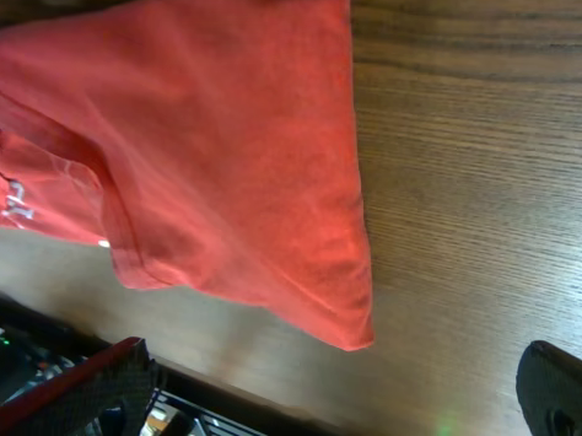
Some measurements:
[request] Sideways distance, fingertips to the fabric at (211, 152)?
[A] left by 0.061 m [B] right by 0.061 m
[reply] [A] left by 0.061 m
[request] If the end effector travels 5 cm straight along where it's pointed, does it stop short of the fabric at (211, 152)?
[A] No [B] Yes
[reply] [B] Yes
